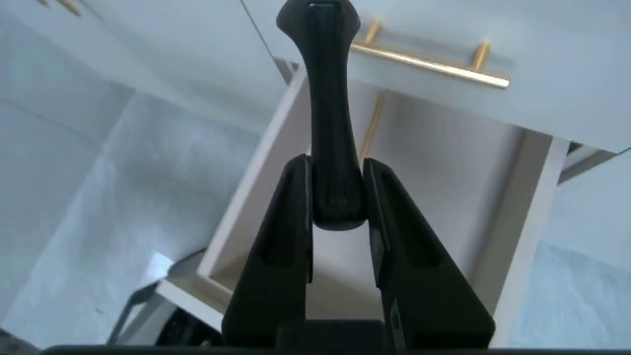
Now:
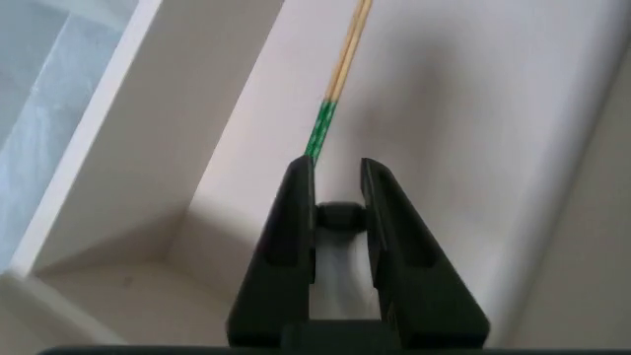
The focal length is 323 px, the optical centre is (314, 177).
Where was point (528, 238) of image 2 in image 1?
[473, 265]
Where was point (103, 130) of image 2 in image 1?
[248, 209]
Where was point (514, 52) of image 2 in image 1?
[460, 158]
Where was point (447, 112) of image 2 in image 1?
[424, 191]
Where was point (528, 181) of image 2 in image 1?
[472, 232]
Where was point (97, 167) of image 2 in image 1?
[241, 227]
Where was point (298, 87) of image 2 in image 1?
hidden
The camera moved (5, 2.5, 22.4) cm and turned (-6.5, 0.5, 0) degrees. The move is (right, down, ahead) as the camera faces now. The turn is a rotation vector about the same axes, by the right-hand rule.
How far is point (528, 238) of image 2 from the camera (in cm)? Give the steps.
Match in image 1: (473, 265)
Lens distortion: small
Corrected for the turn = (473, 265) rotated by (6.5, -0.5, 0) degrees = (466, 226)
Parallax in x = 466 - 528 = -62 px
Pixels from centre = 466 - 314 = 152 px
Depth = (focal length * move right - pixels from centre * move ahead) / parallax = (323 * 5 - 152 * 22.4) / (-62) = (1615 - 3404.8) / (-62) = -1789.8 / (-62) = 28.9 cm
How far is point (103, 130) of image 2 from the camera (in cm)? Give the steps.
Match in image 1: (248, 209)
Lens distortion: small
Corrected for the turn = (248, 209) rotated by (6.5, -0.5, 0) degrees = (245, 172)
Parallax in x = 245 - 103 = 142 px
Pixels from centre = 245 - 314 = -69 px
Depth = (focal length * move right - pixels from centre * move ahead) / parallax = (323 * 5 - (-69) * 22.4) / 142 = (1615 - (-1545.6)) / 142 = 3160.6 / 142 = 22.3 cm
